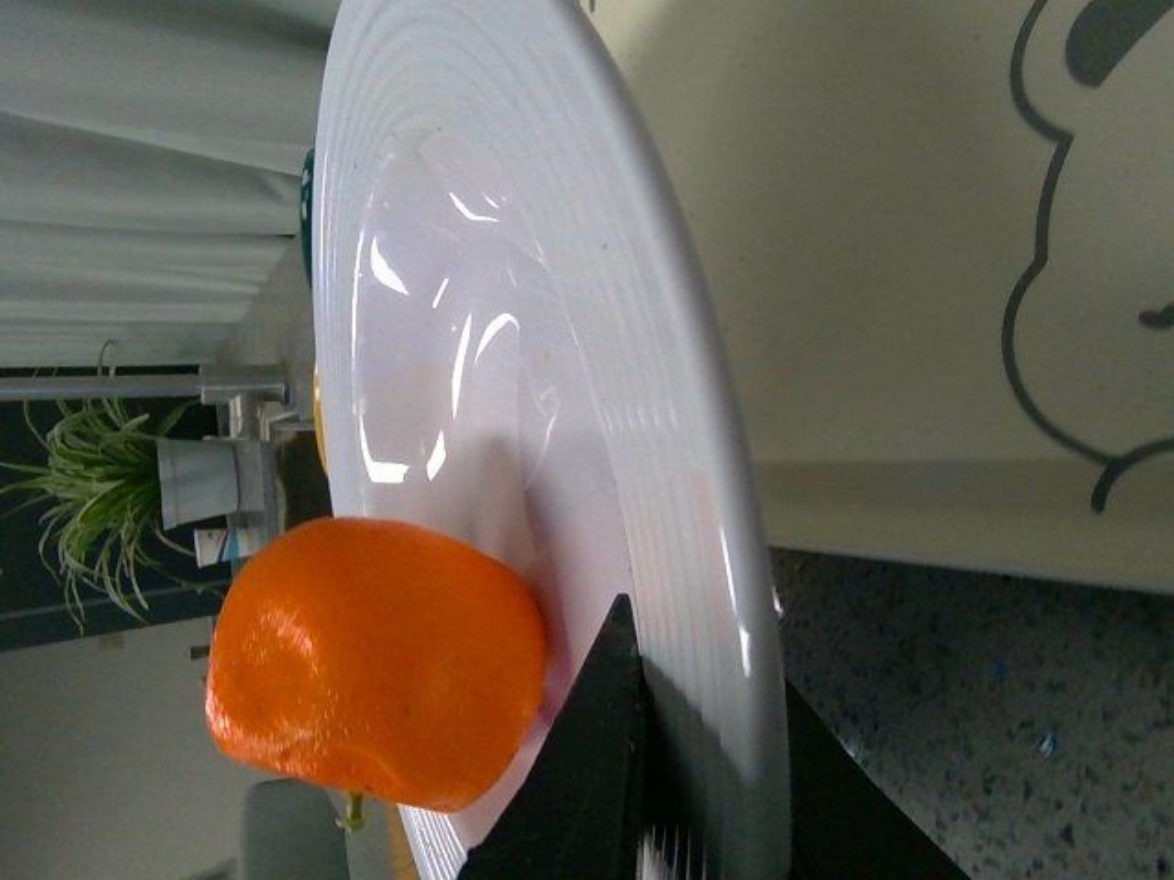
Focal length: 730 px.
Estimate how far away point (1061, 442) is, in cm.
13.1
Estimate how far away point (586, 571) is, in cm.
14.3
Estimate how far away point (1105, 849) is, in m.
0.135
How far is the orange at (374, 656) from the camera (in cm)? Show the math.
Physical span ≈ 6.4 cm
Opposite edges: (219, 620), (539, 694)
Apparent span = sqrt((539 - 219)^2 + (694 - 620)^2) = 328 px
Depth = focal length * physical span / apparent span = 730 * 6.4 / 328 = 14.2 cm
